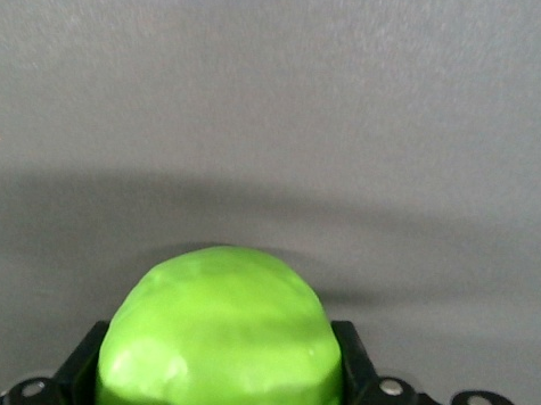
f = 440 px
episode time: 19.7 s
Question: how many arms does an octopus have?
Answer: An octopus has eight arms.

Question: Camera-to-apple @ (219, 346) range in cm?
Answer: 11.8

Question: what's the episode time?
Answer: 19.7 s

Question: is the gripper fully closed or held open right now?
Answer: It's held partly open, with a rounded object between the fingers.

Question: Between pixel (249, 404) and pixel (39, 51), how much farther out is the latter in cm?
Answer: 4.0

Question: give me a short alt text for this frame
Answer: Shiny green rounded object between black gripper fingers

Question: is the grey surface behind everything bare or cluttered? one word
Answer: Bare

